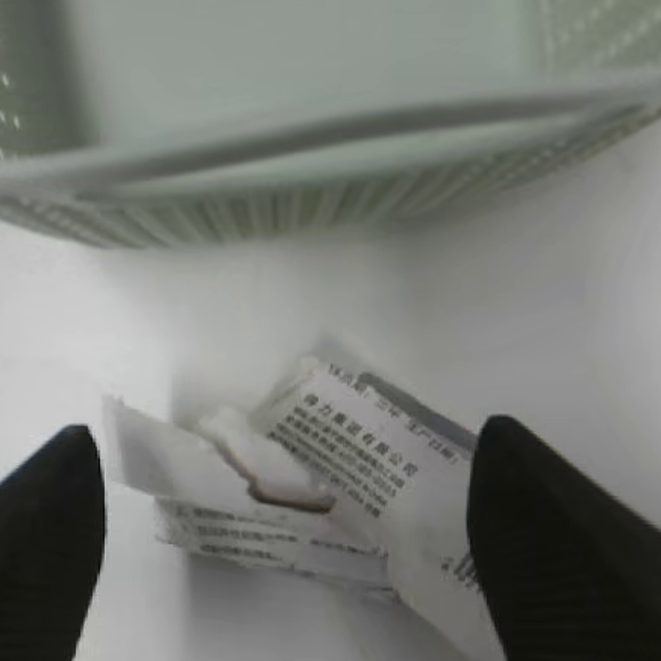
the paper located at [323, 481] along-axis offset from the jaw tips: 30 millimetres
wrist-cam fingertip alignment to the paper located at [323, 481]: Right: 8 millimetres and down: 23 millimetres
